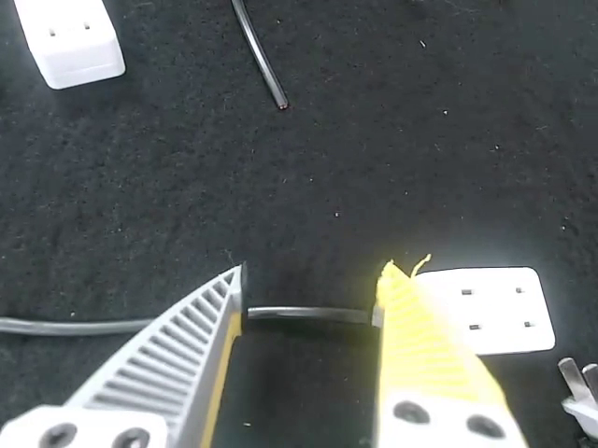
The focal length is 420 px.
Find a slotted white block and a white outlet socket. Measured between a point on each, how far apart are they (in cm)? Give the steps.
Slotted white block: at (69, 33), depth ≈ 15.5 cm
White outlet socket: at (497, 308), depth ≈ 14.8 cm
Difference across the image ≈ 18.1 cm
Depth difference = 15.5 − 14.8 = 0.7 cm
Straight-line distance = √(difference across the image² + depth difference²) = √(18.1² + 0.7²) = 18.1 cm
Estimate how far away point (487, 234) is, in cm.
18.2
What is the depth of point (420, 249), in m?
0.173
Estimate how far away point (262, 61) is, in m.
0.191
